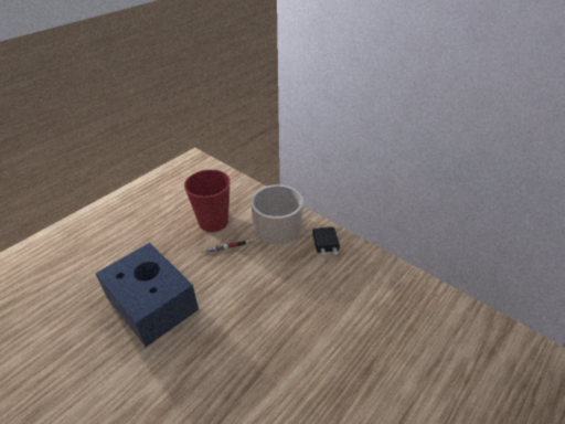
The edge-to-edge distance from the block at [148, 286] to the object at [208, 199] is 0.106 meters.
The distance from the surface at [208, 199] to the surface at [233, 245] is 0.100 meters.
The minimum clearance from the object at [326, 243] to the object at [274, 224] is 0.023 meters.
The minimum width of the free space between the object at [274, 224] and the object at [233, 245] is 0.011 meters.
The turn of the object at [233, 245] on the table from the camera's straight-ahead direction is 74°.
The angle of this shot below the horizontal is 41°.
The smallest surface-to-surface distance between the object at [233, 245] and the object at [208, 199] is 0.044 meters.
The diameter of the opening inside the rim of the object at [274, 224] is 0.087 meters.
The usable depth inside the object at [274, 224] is 0.066 meters.
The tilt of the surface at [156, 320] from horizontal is 90°.
